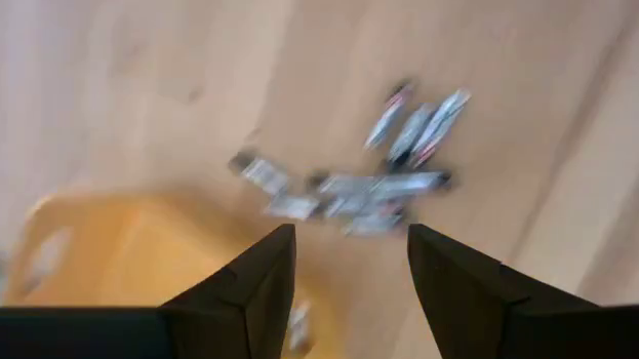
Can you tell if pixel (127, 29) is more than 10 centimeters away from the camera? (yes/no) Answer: yes
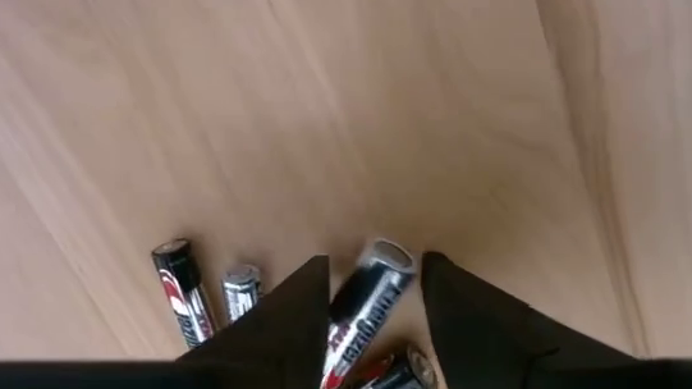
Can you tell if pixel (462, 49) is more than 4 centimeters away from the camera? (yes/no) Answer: yes
